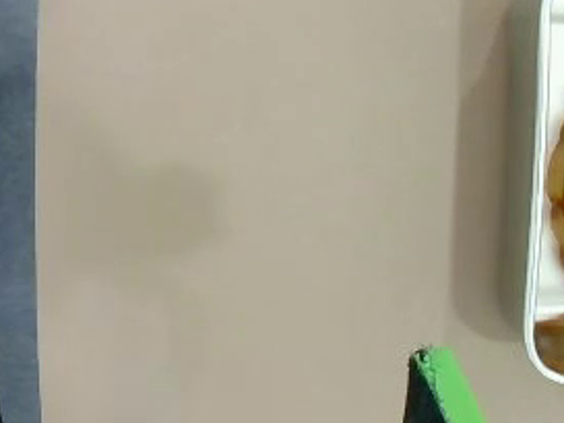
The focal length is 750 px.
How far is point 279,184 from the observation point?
13.27 inches

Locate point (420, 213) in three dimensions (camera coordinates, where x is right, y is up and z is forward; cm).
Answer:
(6.5, -0.1, 34.6)

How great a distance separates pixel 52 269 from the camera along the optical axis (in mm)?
336

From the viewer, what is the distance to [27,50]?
3.597 feet

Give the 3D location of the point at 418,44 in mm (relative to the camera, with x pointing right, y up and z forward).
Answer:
(62, 75, 330)

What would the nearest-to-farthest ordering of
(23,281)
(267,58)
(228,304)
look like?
(267,58)
(228,304)
(23,281)

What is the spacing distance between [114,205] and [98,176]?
0.015m

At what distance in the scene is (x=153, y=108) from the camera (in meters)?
0.325

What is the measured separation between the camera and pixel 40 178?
1.068 ft

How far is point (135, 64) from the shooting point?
32.0 centimetres

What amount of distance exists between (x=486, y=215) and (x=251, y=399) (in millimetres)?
143

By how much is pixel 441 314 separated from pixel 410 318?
0.016 meters

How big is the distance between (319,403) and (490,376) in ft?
0.291

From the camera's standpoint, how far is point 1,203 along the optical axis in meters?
1.144

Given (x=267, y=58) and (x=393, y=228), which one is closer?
(x=267, y=58)

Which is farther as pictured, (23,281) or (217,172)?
(23,281)

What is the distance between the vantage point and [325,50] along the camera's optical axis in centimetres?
32.7

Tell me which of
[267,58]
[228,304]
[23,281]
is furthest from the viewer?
[23,281]

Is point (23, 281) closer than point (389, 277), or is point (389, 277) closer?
point (389, 277)

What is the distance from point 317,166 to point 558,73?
0.125 metres

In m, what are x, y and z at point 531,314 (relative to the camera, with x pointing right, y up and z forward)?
(0.113, -0.047, 0.325)

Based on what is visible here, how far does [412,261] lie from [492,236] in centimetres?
4.2

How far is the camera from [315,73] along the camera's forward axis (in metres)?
0.328
